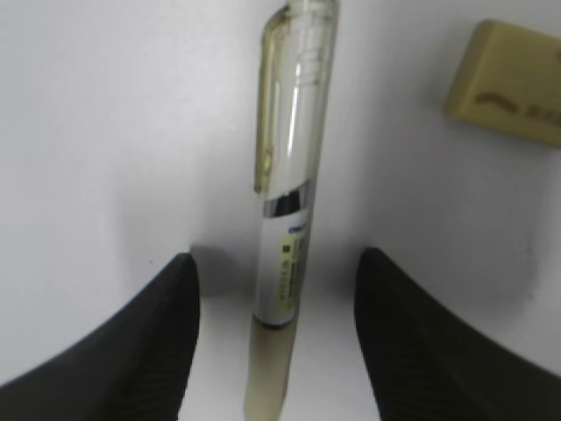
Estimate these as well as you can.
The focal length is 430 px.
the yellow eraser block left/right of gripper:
Right
